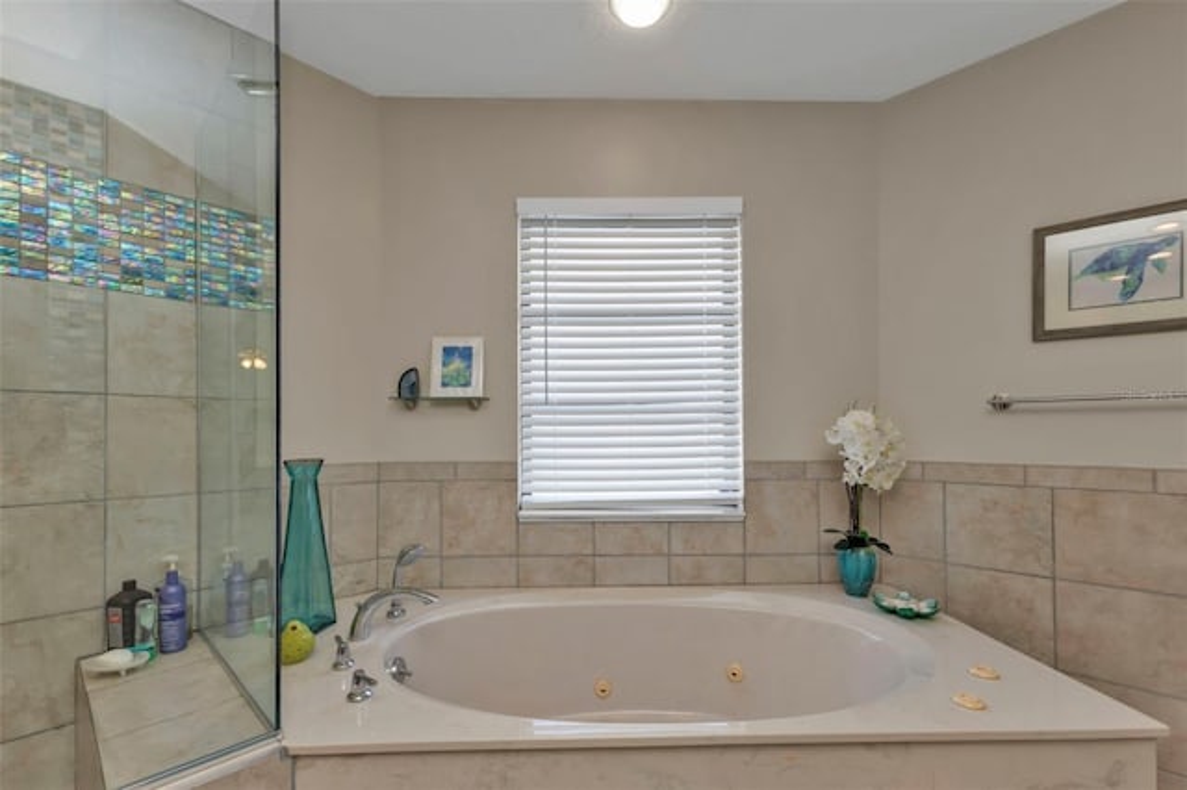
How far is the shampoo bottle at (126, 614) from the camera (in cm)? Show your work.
Opposite edges: (135, 579), (108, 649)
True size: about 18.7 cm
Size in the image = sqrt((135 - 108)^2 + (649 - 579)^2) = 75 px
Focal length: about 580 px
Distance = focal length * true size / size in the image = 580 * 18.7 / 75 = 144.6 cm
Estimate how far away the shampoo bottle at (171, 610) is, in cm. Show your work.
Opposite edges: (172, 556), (172, 653)
True size: about 24.9 cm
Size in the image = 653 - 556 = 97 px
Distance = focal length * true size / size in the image = 580 * 24.9 / 97 = 148.9 cm
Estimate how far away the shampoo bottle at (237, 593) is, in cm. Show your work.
Opposite edges: (236, 559), (237, 636)
True size: about 18.8 cm
Size in the image = sqrt((237 - 236)^2 + (636 - 559)^2) = 77 px
Distance = focal length * true size / size in the image = 580 * 18.8 / 77 = 141.6 cm
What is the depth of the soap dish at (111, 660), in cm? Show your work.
Opposite edges: (80, 662), (148, 662)
True size: about 16.3 cm
Size in the image = 148 - 80 = 68 px
Distance = focal length * true size / size in the image = 580 * 16.3 / 68 = 139.0 cm
